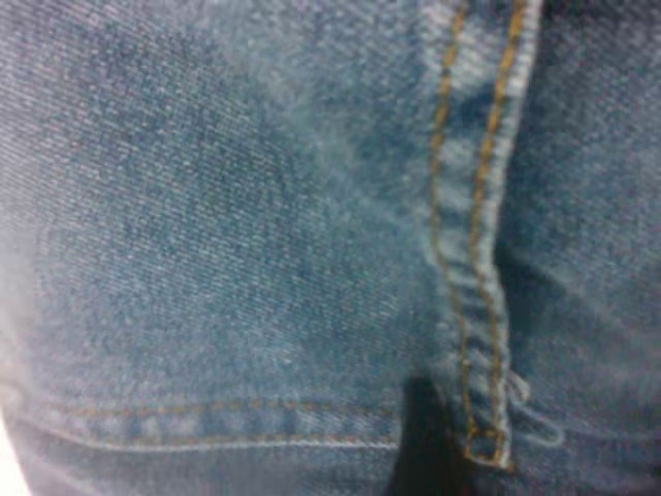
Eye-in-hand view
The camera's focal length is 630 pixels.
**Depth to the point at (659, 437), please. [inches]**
4.4 in

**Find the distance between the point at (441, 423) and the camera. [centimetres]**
10.5 cm

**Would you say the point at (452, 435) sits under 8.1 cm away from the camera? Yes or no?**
no

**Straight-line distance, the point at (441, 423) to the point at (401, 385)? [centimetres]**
1.0 cm

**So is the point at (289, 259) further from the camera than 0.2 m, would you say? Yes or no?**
no

